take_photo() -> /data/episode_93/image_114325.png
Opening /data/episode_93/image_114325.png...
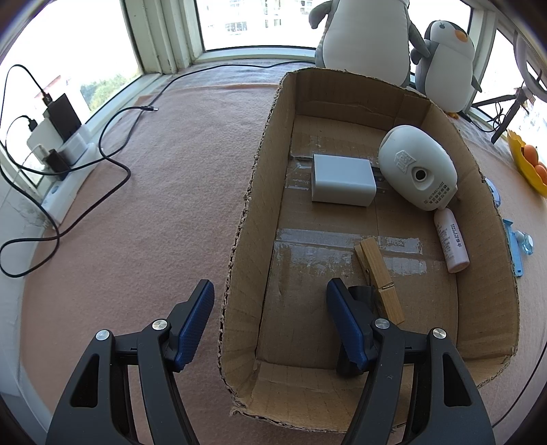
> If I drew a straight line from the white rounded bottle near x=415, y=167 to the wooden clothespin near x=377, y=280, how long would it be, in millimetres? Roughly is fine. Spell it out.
eighty-two millimetres
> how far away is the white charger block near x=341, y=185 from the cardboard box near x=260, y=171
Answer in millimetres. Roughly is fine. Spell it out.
sixty-six millimetres
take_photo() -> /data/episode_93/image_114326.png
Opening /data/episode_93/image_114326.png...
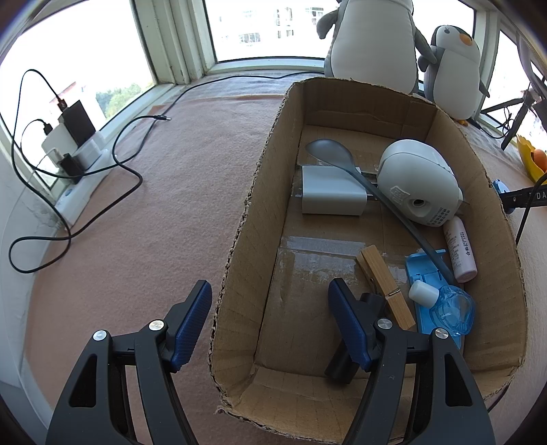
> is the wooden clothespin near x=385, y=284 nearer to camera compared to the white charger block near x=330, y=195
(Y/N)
Y
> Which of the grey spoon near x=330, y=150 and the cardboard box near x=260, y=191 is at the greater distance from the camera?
the grey spoon
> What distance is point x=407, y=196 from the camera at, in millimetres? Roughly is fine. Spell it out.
one hundred nineteen millimetres
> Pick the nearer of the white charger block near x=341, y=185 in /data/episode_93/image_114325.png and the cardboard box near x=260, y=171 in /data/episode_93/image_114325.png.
the cardboard box
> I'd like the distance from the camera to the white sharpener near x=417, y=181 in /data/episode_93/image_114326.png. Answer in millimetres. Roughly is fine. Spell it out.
one hundred eleven millimetres
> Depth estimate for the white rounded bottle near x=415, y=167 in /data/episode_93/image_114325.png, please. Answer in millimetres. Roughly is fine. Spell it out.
one hundred sixteen millimetres
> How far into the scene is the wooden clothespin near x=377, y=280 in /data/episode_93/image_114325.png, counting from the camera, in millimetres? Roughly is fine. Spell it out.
one hundred eleven millimetres
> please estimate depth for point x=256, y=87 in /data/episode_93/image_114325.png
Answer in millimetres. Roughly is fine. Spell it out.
two hundred sixty-nine millimetres
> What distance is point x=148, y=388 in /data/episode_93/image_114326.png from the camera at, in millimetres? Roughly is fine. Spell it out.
forty-two millimetres
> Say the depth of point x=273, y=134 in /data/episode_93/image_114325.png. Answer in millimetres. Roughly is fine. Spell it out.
one hundred twenty-one millimetres
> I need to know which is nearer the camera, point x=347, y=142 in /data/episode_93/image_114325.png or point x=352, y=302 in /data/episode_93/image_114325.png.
point x=352, y=302 in /data/episode_93/image_114325.png
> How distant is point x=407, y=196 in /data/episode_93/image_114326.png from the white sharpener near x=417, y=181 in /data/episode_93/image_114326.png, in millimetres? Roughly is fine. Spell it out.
twelve millimetres
